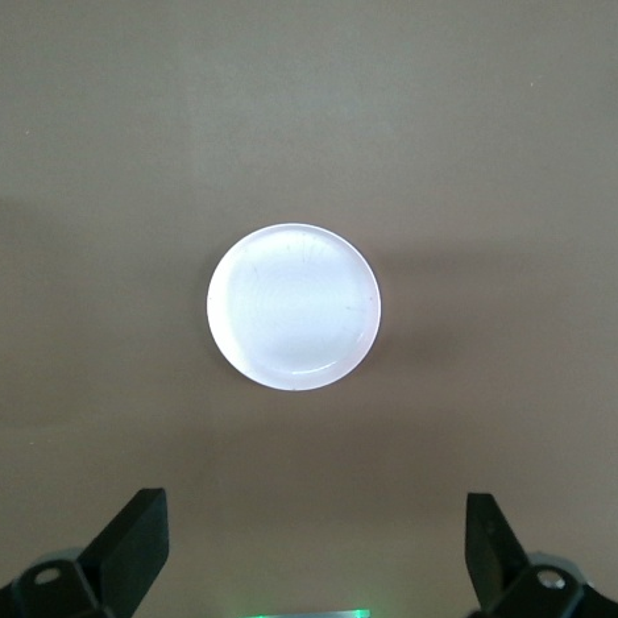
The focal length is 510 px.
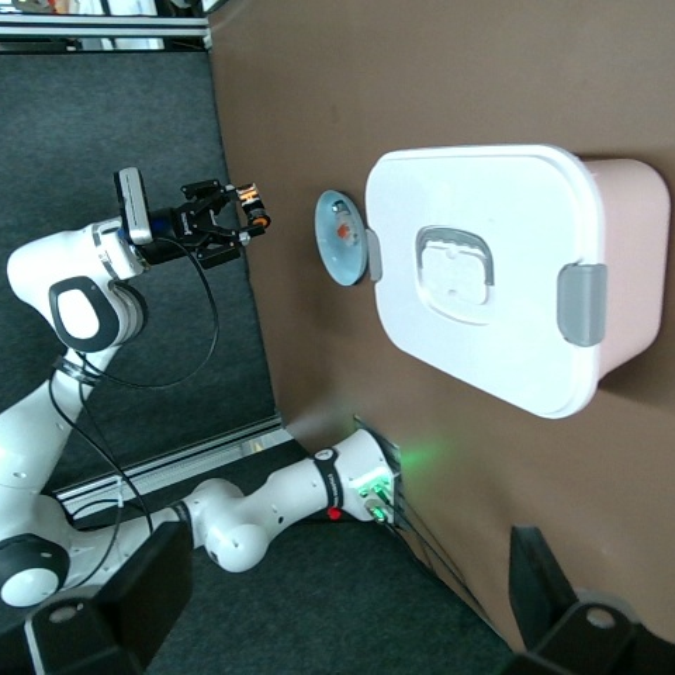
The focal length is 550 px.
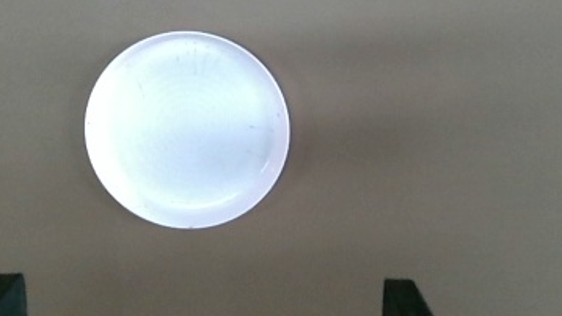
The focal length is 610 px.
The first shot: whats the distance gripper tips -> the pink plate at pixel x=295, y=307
approx. 0.411 metres

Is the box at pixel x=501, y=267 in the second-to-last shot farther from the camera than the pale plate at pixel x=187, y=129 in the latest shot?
nope

